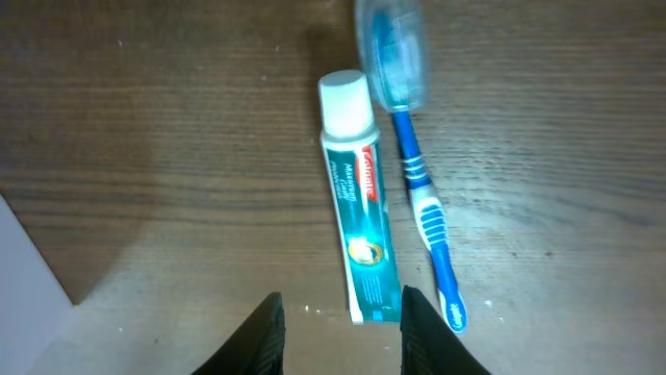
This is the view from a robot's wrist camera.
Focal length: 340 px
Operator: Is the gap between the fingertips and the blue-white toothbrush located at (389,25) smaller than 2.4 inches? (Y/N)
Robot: N
